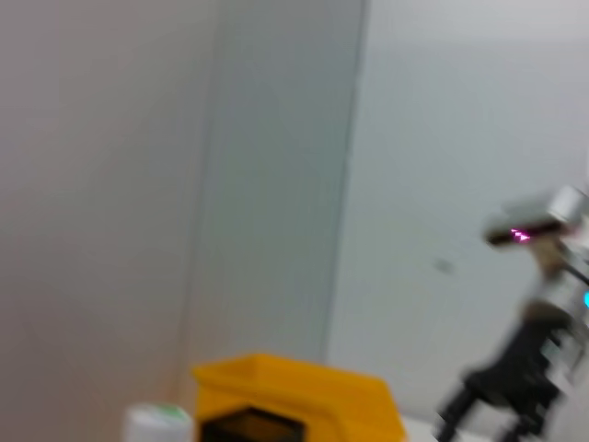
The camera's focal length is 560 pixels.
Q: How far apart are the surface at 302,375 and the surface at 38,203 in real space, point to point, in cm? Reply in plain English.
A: Between the surface at 302,375 and the surface at 38,203, the distance is 37.9 cm.
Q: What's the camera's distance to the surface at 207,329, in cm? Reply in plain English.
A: The depth at the surface at 207,329 is 73.9 cm.
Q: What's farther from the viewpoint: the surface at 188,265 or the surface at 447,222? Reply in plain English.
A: Looking at the surface at 188,265 and the surface at 447,222, the one further back is the surface at 447,222.
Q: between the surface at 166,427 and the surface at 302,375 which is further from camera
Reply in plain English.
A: Out of the surface at 166,427 and the surface at 302,375, the one further from the camera is the surface at 302,375.
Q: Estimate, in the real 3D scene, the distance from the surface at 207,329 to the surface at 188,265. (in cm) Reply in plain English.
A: The 3D distance between the surface at 207,329 and the surface at 188,265 comes to 9.8 cm.
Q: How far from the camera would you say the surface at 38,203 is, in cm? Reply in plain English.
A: The surface at 38,203 has a depth from the camera of 51.7 cm.
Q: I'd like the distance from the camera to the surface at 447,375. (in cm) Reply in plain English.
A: The z-distance from the camera to the surface at 447,375 is 93.7 cm.
